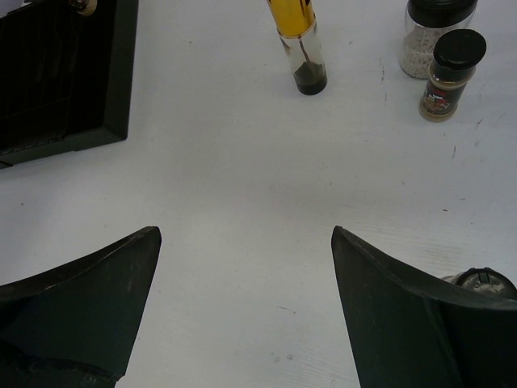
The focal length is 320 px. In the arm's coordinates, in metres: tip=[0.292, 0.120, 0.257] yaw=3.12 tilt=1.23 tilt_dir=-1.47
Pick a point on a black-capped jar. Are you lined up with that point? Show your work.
Black-capped jar: at (460, 48)
Where the gripper would land if lowered vertically: (320, 276)
Gap right in the image ≈ 0.151 m
Gap up in the image ≈ 0.184 m
Image right, in the arm's axes = (cos(yaw), sin(yaw)) = (cos(3.12), sin(3.12)) = (-1.000, 0.022)
Image up, in the arm's axes = (-sin(yaw), cos(yaw)) = (-0.022, -1.000)
Move = gap right · image right + gap up · image up = 0.151 · (-1.000, 0.022) + 0.184 · (-0.022, -1.000) = (-0.155, -0.181) m
New position = tip + move = (0.292, 0.120) + (-0.155, -0.181) = (0.137, -0.061) m
Distance to move = √((-0.155)² + (-0.181)²) = 0.238 m
Lined up (within 0.02 m)? 0.238 ≥ 0.02, so no
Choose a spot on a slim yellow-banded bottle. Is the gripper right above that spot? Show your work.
Slim yellow-banded bottle: at (295, 18)
Where the gripper would land if lowered vertically: (320, 276)
Gap right in the image ≈ 0.010 m (measured parallel to the ground, though from here the point appears left of the landing spot)
Gap up in the image ≈ 0.236 m
Image right, in the arm's axes = (cos(yaw), sin(yaw)) = (cos(3.12), sin(3.12)) = (-1.000, 0.022)
Image up, in the arm's axes = (-sin(yaw), cos(yaw)) = (-0.022, -1.000)
Move = gap right · image right + gap up · image up = 0.010 · (-1.000, 0.022) + 0.236 · (-0.022, -1.000) = (-0.015, -0.236) m
New position = tip + move = (0.292, 0.120) + (-0.015, -0.236) = (0.277, -0.116) m
Distance to move = √((-0.015)² + (-0.236)²) = 0.236 m
Lined up (within 0.02 m)? 0.236 ≥ 0.02, so no
